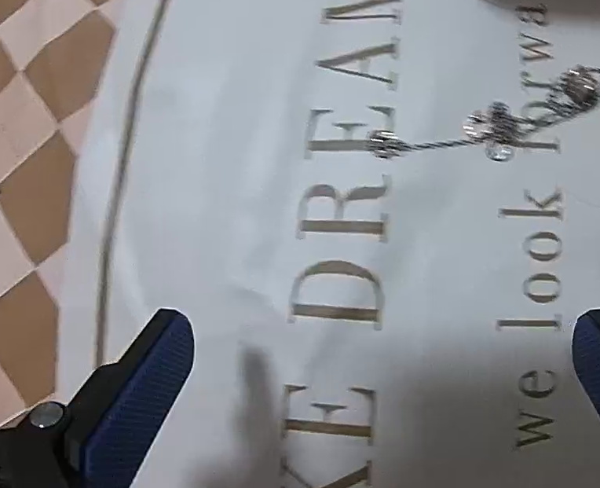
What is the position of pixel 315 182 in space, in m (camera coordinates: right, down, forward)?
(0.005, -0.020, 0.154)

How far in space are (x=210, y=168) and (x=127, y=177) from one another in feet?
0.12

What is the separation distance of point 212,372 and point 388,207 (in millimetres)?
78

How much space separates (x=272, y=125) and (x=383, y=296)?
0.07m

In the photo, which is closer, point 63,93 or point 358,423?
point 358,423

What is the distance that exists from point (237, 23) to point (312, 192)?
0.249 feet

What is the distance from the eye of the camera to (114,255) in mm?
170

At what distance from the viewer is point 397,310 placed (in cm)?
14.2

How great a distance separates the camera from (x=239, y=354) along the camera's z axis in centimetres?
15.3

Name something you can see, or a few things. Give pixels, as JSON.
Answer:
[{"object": "pendant necklace", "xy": [502, 119]}]

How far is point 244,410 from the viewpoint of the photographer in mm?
150

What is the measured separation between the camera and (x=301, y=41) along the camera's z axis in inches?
6.43

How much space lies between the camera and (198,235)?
0.16 meters

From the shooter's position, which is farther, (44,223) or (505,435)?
(44,223)

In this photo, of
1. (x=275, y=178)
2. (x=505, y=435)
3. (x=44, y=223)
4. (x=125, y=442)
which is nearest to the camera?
(x=125, y=442)

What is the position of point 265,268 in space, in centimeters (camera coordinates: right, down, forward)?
(-1.1, 0.8, 15.5)

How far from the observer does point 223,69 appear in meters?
0.17

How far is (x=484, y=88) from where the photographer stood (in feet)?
0.47
